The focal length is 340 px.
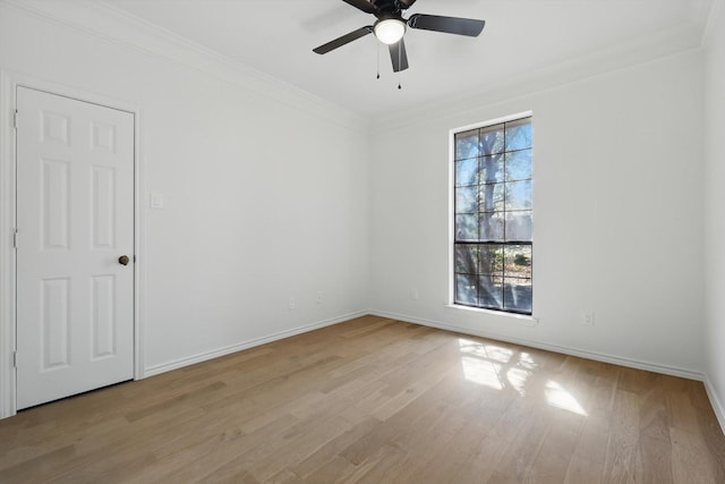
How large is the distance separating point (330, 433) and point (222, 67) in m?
3.26

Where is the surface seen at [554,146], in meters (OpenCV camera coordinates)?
(1.92, -0.95, 3.37)

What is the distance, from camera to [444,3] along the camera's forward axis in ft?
8.06

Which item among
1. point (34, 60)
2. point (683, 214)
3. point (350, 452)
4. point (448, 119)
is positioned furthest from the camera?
point (448, 119)

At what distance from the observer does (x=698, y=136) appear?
106 inches

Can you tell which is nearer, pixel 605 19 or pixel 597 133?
pixel 605 19

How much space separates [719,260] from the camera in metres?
2.20

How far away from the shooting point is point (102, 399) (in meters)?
2.39

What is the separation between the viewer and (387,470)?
1.67 meters

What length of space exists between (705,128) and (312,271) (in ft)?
12.7

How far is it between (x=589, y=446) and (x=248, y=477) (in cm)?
182

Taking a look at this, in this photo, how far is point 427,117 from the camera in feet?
14.2

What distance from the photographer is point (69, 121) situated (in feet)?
7.85

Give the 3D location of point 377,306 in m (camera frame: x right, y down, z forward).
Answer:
(0.22, 0.94, 4.89)

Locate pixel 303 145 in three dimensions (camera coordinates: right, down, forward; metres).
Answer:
(-0.71, -1.16, 4.04)

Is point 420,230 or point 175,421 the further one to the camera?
point 420,230

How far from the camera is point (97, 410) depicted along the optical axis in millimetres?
2238

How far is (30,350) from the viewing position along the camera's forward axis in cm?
225

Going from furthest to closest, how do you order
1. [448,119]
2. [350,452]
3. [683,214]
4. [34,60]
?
[448,119], [683,214], [34,60], [350,452]

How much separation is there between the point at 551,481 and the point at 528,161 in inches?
119

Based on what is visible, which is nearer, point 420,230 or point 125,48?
point 125,48

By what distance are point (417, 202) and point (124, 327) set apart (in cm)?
340

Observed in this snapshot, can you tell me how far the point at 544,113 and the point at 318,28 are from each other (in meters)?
2.36
